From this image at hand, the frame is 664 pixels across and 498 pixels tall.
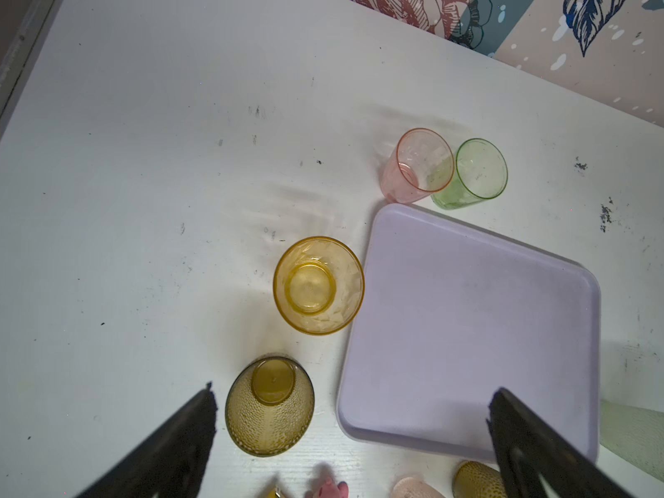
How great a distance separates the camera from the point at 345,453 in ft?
1.058

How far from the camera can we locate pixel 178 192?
33.4cm

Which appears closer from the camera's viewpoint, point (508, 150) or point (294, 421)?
point (294, 421)

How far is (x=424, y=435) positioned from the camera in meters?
0.338

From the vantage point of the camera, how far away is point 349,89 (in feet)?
1.298

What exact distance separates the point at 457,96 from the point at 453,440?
0.461 meters

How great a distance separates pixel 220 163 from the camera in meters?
0.347

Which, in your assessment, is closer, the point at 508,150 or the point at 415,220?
the point at 415,220

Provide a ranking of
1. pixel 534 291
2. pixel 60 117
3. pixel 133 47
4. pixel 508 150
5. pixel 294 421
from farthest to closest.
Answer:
pixel 508 150 > pixel 534 291 > pixel 133 47 > pixel 60 117 > pixel 294 421

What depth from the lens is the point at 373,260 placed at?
0.360 metres

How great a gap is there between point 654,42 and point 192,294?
755mm

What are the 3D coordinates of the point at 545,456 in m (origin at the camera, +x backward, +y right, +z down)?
(-0.067, 0.053, 0.048)

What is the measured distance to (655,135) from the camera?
50.6 centimetres

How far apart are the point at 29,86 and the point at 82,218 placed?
0.493 ft

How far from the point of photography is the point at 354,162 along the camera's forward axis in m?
0.380

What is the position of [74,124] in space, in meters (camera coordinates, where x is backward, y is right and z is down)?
(-0.326, -0.281, -0.128)

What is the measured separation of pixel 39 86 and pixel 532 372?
68.5 cm
